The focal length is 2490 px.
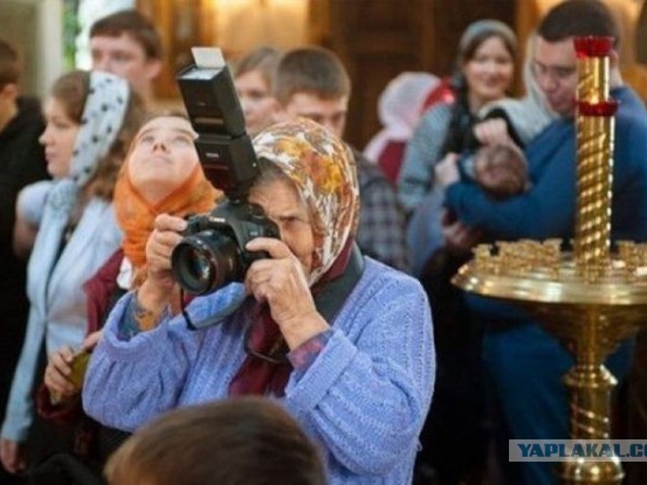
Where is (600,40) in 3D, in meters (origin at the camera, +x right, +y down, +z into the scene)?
(0.53, -0.38, 4.72)

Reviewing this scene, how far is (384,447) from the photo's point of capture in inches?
125

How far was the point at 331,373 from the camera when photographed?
3126mm

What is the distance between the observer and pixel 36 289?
5331mm

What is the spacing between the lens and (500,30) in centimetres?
856

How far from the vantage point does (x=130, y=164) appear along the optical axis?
13.9ft

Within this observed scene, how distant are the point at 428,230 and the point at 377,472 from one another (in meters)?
3.78

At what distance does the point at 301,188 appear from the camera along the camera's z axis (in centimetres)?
330

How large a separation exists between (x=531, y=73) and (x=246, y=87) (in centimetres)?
103

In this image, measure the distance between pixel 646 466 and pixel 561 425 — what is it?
0.27m

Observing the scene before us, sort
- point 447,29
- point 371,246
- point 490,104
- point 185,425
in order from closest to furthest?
1. point 185,425
2. point 371,246
3. point 490,104
4. point 447,29

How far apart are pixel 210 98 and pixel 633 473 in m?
3.12

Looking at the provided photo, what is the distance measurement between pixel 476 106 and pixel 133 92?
3.05 m

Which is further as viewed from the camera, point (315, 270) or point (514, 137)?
point (514, 137)

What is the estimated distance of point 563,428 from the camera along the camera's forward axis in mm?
5836

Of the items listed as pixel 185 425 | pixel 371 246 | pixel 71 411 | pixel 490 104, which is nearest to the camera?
pixel 185 425

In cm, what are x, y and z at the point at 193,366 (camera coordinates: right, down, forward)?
(-18, 17, 348)

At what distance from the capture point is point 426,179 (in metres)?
8.02

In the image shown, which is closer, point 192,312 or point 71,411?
point 192,312

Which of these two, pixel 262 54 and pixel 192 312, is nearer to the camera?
pixel 192 312

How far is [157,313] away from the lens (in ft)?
11.4

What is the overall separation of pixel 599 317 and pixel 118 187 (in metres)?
0.94

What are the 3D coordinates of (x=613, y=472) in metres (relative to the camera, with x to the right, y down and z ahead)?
(0.55, 0.44, 4.75)
